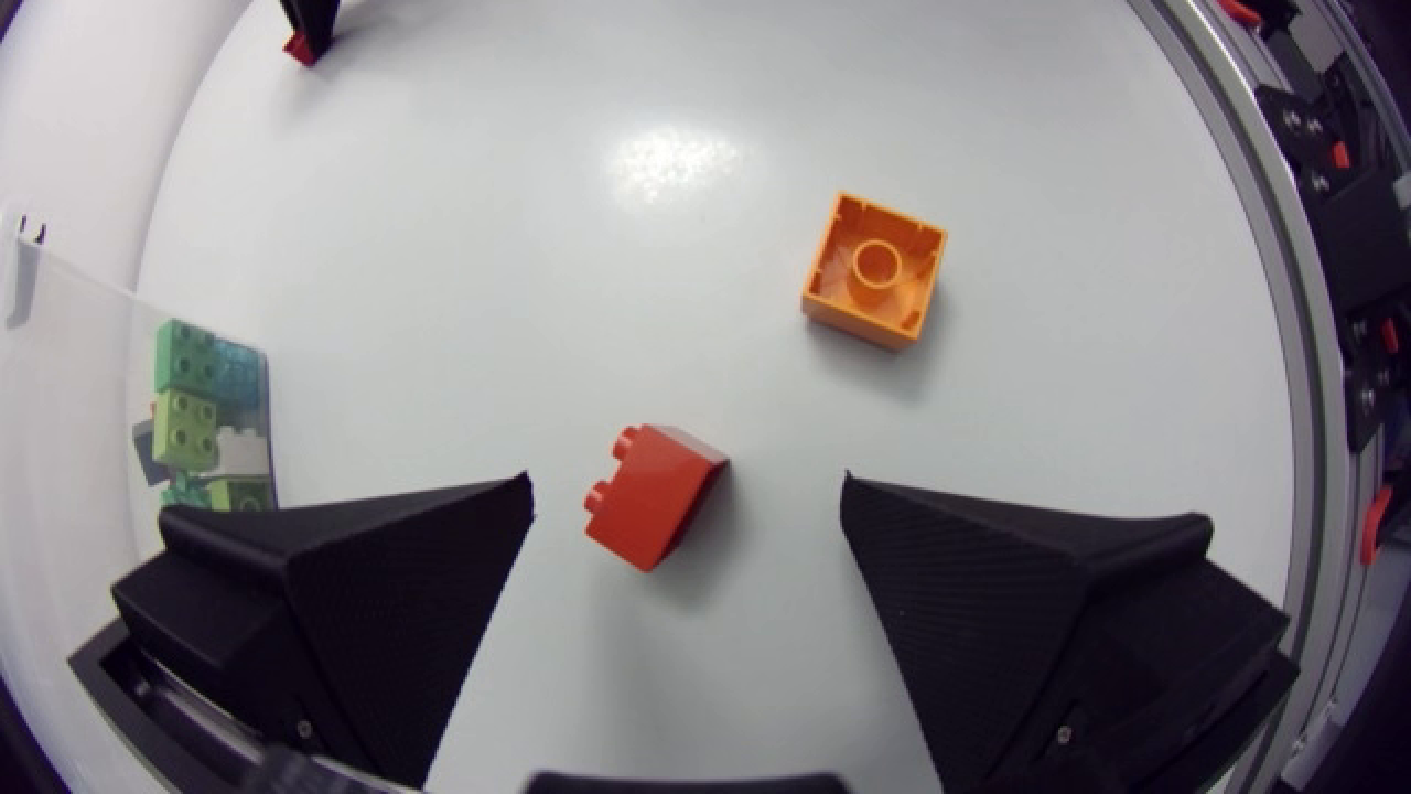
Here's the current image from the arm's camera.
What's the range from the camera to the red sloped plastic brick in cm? 11.2 centimetres
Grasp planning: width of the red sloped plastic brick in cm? 2.1 centimetres
